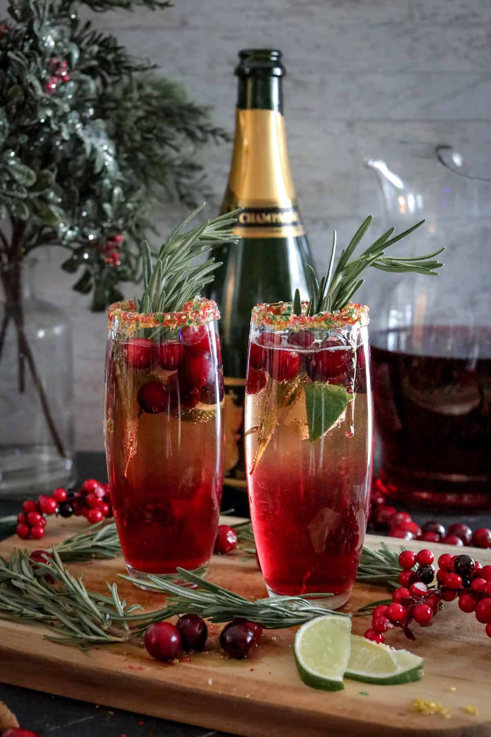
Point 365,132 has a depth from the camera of 98.2 cm.
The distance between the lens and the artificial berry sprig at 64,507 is 80.4 cm.
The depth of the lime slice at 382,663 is 58.7 cm.
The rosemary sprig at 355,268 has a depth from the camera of 63.9 cm.
